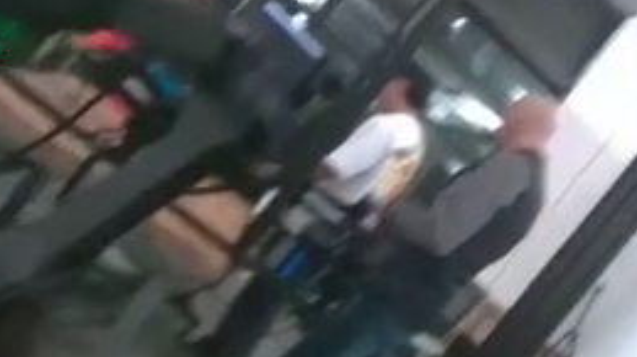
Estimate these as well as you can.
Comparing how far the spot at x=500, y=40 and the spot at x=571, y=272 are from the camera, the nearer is the spot at x=571, y=272.
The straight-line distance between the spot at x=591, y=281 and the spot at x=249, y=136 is 32.9 cm.
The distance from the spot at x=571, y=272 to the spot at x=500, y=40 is 414.3 cm.
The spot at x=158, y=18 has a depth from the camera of 61.1 cm.
